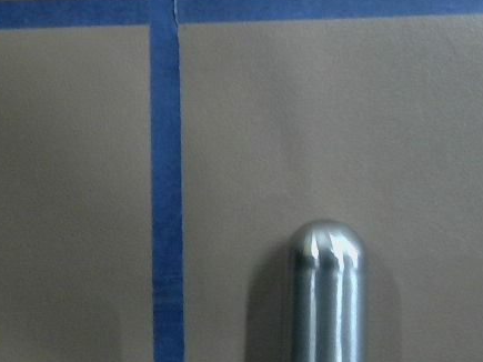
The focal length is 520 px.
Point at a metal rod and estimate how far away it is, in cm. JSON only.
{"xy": [326, 255], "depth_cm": 14.5}
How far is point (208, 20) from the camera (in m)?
0.17
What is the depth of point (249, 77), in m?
0.17
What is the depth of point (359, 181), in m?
0.16
